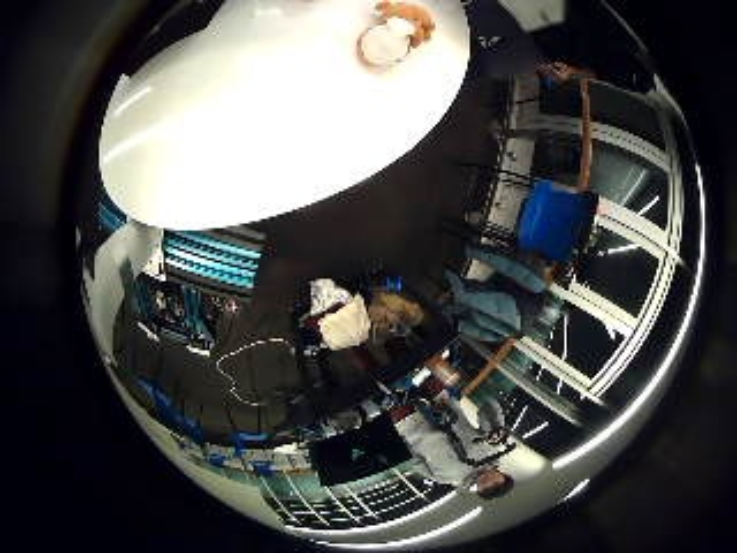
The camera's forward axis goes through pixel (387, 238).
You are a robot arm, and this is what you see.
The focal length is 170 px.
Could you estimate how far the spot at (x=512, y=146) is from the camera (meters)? 1.777 m.
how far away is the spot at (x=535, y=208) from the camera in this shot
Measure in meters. I'd say 0.890 m.
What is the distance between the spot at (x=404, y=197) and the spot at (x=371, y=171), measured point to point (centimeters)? About 96.2 cm apart.
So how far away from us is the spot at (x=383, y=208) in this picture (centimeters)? Estimated at 118.0 cm.
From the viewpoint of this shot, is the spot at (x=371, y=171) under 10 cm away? no
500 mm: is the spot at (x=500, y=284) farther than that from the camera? yes
